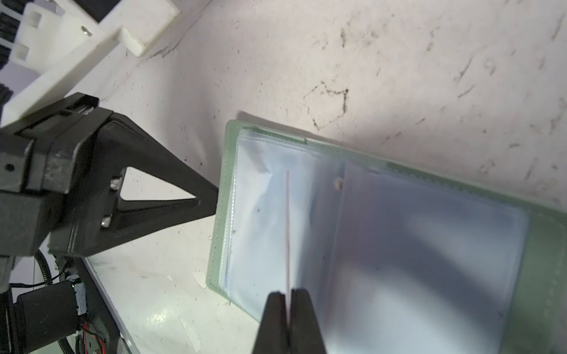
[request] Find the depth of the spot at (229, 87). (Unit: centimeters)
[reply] 18.3 centimeters
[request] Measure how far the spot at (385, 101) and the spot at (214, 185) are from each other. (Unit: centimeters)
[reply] 11.7 centimeters
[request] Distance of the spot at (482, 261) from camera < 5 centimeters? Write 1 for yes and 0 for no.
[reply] 0
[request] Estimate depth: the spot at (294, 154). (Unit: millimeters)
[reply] 150 millimeters
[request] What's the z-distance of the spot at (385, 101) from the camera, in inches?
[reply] 4.7 inches
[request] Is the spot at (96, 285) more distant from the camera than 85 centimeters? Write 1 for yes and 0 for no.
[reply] 0
